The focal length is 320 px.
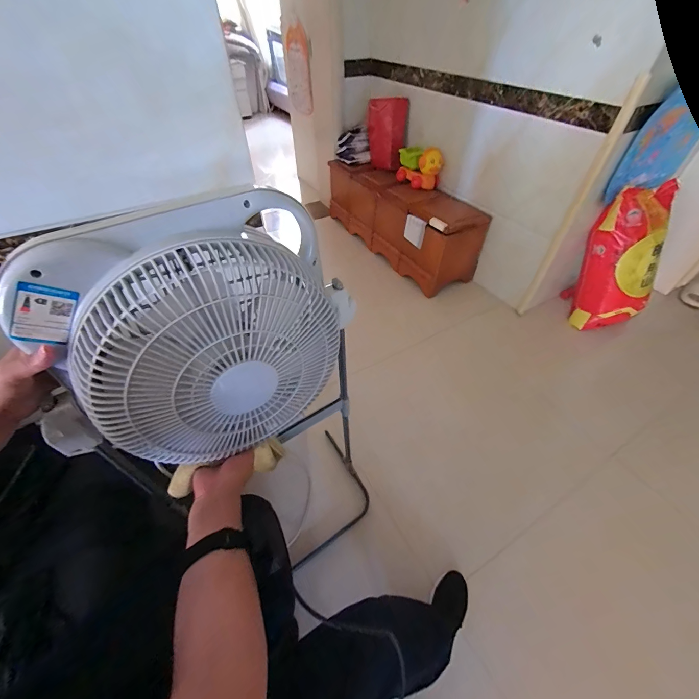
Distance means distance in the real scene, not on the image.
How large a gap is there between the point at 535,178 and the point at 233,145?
1.281 m

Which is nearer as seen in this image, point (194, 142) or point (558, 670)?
point (194, 142)

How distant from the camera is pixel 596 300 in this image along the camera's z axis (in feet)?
4.683

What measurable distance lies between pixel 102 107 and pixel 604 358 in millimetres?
1731

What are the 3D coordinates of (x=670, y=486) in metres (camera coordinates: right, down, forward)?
(0.944, 0.404, 0.931)

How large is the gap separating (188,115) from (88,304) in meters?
0.356

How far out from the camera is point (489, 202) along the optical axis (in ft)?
4.895

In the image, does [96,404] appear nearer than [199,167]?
Yes

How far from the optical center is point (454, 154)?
1.544 metres

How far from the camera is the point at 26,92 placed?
402mm

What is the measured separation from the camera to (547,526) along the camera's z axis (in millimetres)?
955

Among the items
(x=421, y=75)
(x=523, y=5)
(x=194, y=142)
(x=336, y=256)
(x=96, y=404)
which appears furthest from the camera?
(x=336, y=256)

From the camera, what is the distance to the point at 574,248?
4.651ft

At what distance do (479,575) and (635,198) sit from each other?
1.453 m

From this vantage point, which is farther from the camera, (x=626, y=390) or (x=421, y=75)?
(x=421, y=75)

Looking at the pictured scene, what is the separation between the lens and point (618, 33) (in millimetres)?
937

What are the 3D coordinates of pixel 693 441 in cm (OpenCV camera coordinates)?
(111.0, 29.7, 102.0)

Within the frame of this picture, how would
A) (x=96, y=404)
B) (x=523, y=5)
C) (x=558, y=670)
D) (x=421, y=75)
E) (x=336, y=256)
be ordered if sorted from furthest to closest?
(x=336, y=256)
(x=421, y=75)
(x=523, y=5)
(x=558, y=670)
(x=96, y=404)

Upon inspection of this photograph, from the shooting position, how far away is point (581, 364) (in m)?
1.360

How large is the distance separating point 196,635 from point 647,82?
1620 mm

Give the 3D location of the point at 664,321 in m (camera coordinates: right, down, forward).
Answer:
(1.655, -0.146, 1.662)

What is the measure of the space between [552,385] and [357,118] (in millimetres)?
1819

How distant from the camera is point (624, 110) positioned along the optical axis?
3.266 ft
